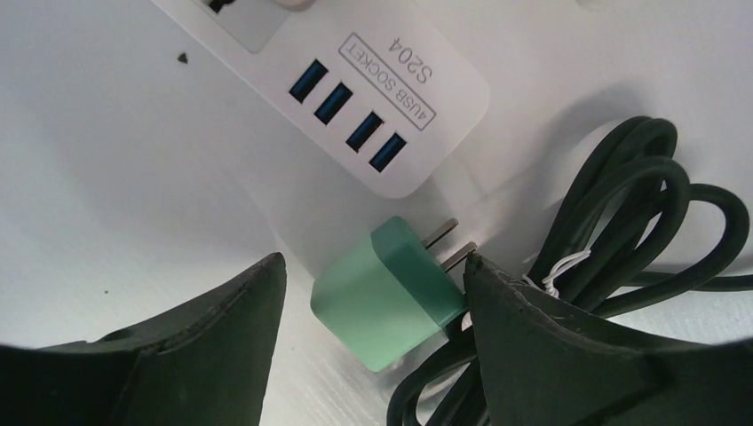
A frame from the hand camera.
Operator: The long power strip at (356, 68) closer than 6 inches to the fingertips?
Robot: yes
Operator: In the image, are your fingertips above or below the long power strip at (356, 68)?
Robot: below
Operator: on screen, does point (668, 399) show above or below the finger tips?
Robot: below
